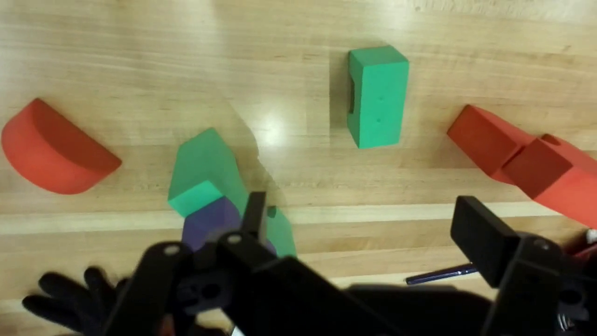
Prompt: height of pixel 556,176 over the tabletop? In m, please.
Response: ~0.115 m

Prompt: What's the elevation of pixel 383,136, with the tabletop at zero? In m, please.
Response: ~0.040 m

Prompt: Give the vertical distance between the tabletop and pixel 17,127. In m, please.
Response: ~0.022 m

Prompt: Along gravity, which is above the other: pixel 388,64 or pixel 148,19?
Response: Pixel 388,64

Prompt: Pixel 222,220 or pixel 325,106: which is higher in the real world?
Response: Pixel 222,220

